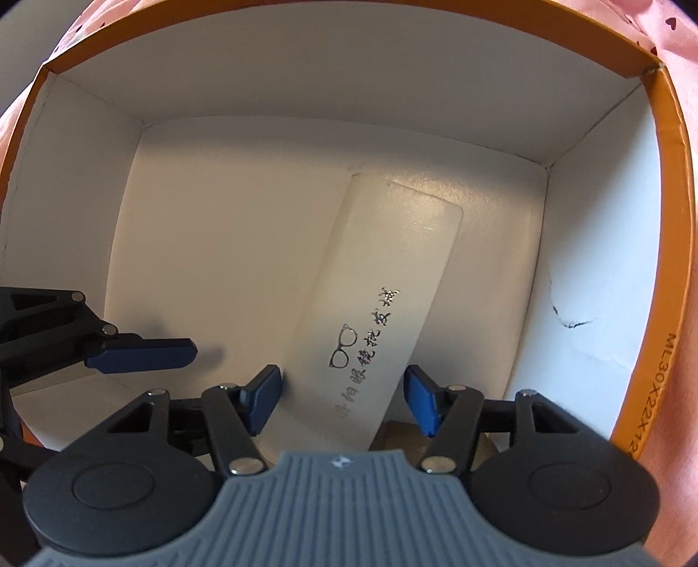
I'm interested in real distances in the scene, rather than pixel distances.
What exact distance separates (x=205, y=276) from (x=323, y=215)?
0.258 feet

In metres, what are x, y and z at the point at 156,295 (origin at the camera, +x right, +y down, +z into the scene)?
(-0.124, -0.001, 0.189)

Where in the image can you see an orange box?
(672, 174)

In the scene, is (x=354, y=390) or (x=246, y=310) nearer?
(x=354, y=390)

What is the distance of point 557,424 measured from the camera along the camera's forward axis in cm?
6.7

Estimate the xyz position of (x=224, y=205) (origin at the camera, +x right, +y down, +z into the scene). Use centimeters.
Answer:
(-7.1, -5.3, 17.7)

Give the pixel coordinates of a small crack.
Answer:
[572, 323]

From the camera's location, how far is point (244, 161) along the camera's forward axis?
174 millimetres

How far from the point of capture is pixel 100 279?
0.201m

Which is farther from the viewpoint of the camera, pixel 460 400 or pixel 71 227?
pixel 71 227

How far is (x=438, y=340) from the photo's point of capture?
0.157m

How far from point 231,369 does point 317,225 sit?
96 mm

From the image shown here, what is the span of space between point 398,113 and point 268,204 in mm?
85

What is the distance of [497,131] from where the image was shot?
0.124 metres

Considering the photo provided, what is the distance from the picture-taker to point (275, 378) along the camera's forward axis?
0.444 ft

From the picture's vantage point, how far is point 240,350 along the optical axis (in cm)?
17.8

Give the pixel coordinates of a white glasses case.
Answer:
(384, 261)

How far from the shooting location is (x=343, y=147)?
0.526 feet

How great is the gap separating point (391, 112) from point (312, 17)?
0.069 m
